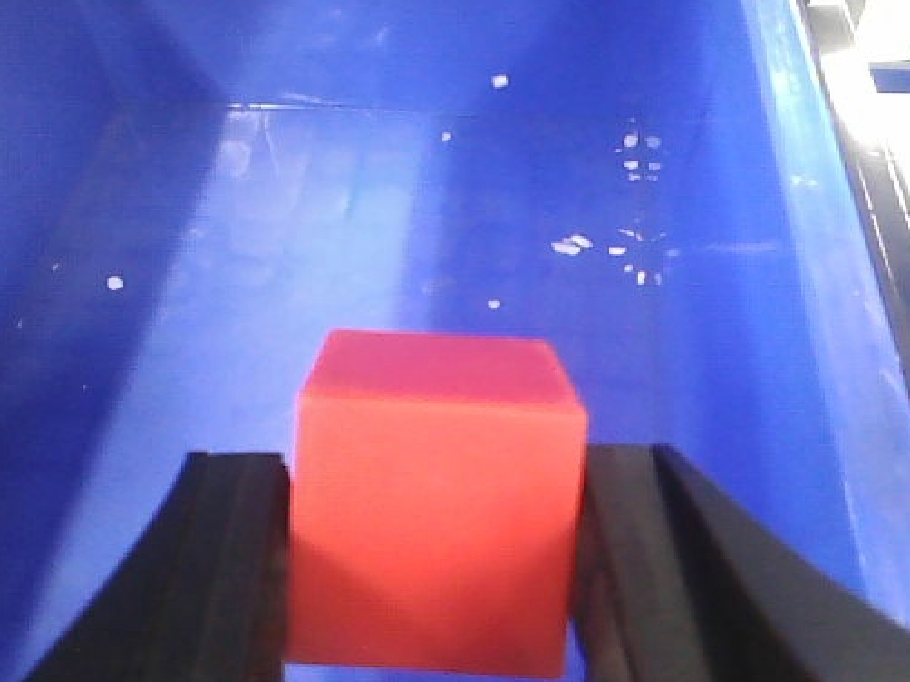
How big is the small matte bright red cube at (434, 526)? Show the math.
True size ≈ 4.4 cm
Opposite edges: (425, 670), (446, 335)
Size in the image = √((446 − 425)² + (670 − 335)²) = 336 px
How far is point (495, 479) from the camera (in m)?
0.10
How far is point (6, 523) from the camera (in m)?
0.37
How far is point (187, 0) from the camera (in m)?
0.50
